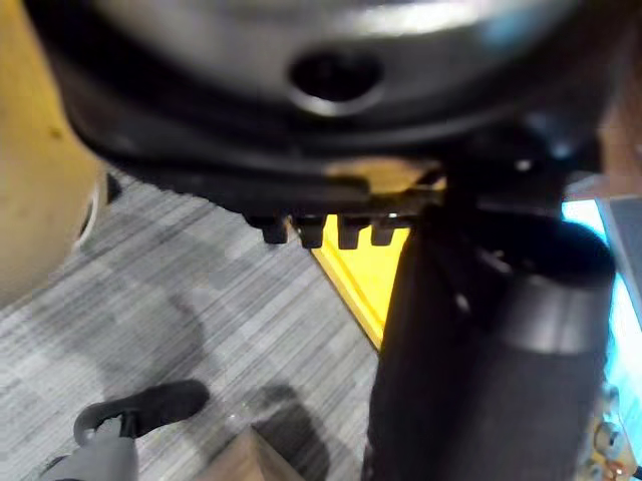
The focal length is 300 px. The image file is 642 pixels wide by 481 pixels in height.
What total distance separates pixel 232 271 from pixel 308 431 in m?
0.379

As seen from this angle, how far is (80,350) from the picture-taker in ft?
1.651

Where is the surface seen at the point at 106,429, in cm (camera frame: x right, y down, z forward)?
(-33.1, 24.9, 43.3)

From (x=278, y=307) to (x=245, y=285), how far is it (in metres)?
0.086

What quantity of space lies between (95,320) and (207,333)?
0.181 m

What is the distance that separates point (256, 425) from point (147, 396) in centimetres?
21.0

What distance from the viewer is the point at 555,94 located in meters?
0.048

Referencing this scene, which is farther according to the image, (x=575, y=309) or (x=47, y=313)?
(x=47, y=313)

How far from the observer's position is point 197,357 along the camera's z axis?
0.574m

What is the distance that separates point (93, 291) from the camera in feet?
1.705

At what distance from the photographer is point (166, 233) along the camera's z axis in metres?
0.562

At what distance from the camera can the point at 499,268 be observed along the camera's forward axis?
0.044 metres

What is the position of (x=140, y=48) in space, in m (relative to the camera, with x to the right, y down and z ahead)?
(-0.027, -0.029, 0.041)

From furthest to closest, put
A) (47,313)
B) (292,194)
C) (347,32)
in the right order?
(47,313)
(292,194)
(347,32)

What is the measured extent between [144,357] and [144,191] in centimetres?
30.0

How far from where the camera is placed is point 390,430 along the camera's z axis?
68 millimetres

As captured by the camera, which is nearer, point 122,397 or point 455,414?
point 455,414

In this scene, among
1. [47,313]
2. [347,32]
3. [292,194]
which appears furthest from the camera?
[47,313]

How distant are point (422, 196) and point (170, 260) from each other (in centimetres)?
60.0

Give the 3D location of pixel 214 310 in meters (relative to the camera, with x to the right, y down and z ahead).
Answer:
(-0.239, 0.104, 0.594)

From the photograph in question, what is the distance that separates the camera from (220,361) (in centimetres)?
59.0

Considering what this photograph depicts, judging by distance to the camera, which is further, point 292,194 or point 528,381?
point 292,194

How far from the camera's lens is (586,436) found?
0.048 metres
